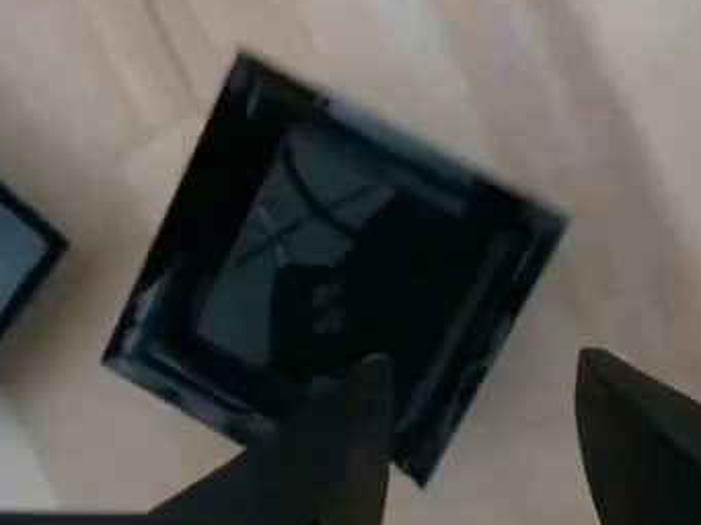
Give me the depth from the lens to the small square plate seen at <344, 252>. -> About 4.6 inches from the camera.
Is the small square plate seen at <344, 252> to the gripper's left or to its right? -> Left, that's it.
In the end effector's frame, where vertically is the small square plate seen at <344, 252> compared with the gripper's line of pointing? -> 0.6 inches up in the wrist view.
